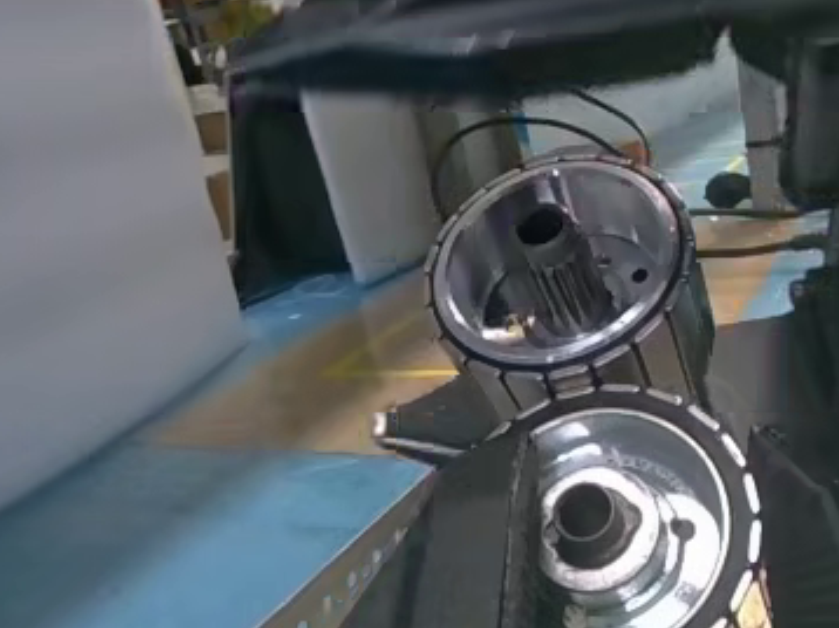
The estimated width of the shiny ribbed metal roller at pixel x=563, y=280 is 3.3 centimeters.
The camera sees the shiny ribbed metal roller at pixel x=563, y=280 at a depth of 10.8 centimeters.
